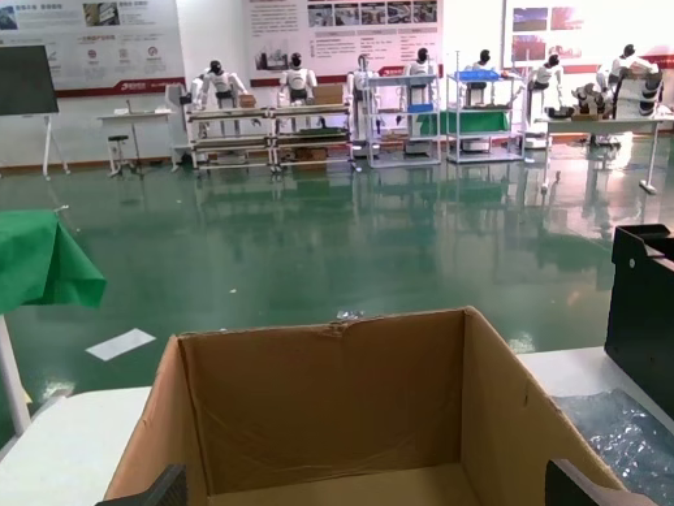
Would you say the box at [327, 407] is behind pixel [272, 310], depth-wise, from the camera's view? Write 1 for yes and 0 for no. 0
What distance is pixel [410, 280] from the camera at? 3.16m
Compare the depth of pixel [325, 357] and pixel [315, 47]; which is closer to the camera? Pixel [325, 357]
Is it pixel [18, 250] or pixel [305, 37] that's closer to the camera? Pixel [18, 250]
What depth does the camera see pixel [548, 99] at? 6.34m
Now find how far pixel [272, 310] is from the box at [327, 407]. 2.44m
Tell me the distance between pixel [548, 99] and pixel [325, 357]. 6.79m
